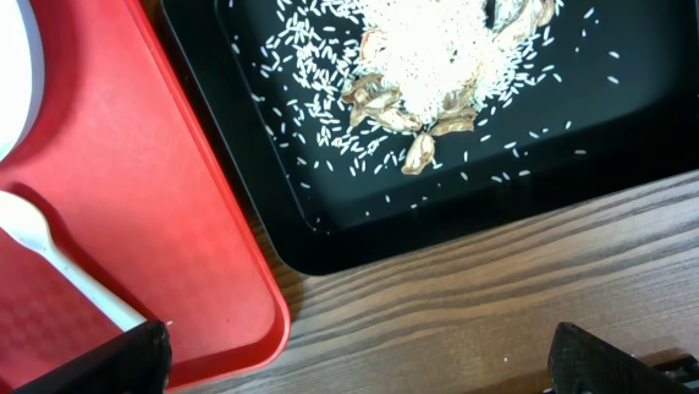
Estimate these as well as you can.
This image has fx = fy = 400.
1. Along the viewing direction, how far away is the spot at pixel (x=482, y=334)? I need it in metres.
0.282 metres
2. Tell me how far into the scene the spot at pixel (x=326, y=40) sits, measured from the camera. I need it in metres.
0.227 metres
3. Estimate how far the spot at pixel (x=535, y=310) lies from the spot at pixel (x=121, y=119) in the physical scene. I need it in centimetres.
30.4 centimetres
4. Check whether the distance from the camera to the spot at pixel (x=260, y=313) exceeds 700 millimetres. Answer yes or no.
no
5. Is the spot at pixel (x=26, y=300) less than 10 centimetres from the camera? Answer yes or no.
no
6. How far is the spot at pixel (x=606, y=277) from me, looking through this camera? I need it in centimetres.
25.7 centimetres
